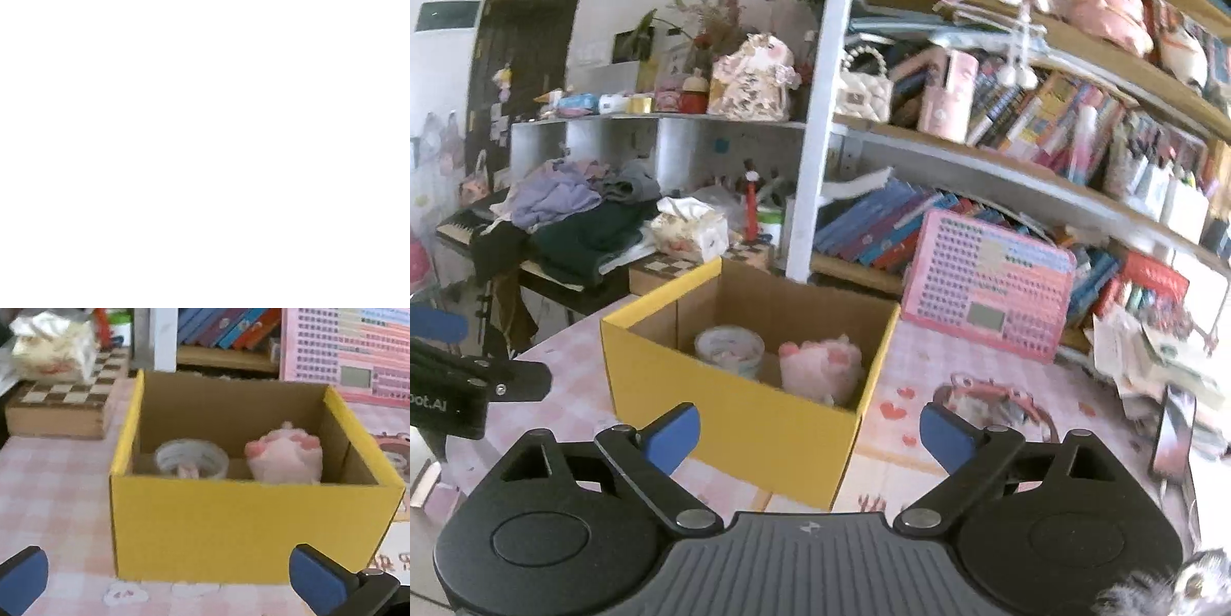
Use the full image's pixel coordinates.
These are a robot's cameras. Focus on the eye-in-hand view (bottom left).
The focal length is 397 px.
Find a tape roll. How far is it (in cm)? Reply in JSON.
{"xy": [191, 459], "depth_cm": 47.2}
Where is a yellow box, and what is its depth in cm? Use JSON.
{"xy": [248, 534], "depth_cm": 31.1}
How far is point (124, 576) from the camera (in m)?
0.342
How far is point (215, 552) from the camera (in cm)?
32.3
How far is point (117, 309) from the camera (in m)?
0.767
